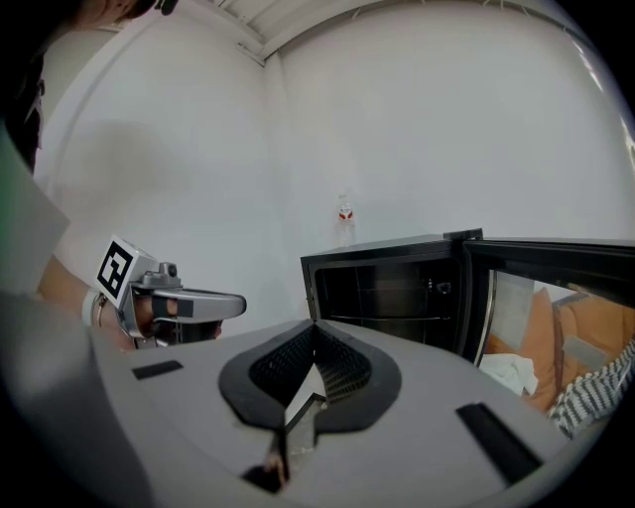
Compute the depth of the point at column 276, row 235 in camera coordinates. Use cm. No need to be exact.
about 77 centimetres
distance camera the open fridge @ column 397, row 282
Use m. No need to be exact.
about 0.55 metres
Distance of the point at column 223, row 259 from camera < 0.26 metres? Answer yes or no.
no
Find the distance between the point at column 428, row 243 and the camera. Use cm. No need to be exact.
about 25 centimetres
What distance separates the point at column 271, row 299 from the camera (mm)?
about 681 millimetres
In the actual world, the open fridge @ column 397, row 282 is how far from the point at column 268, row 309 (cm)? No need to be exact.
about 58 centimetres
